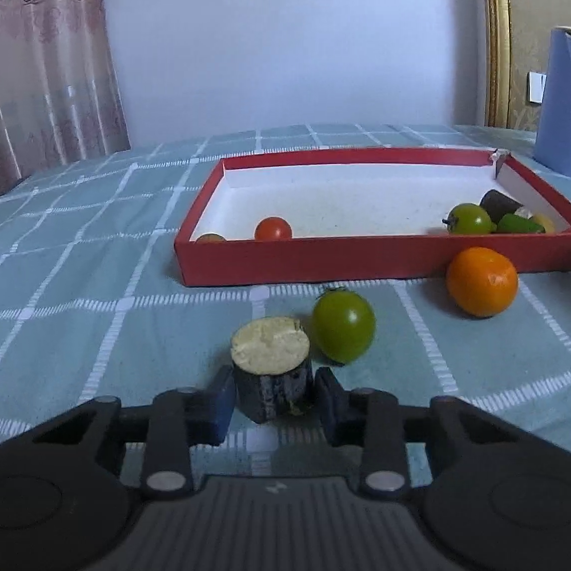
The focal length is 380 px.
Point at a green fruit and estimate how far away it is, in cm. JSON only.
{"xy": [466, 218], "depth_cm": 24.1}
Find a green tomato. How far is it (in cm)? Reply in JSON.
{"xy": [343, 320], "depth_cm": 16.6}
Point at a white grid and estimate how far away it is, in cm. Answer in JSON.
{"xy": [260, 440], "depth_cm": 14.7}
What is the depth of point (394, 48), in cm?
89.8
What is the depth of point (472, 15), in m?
0.768
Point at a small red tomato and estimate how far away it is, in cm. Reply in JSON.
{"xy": [271, 227], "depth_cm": 25.4}
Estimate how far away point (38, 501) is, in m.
0.047
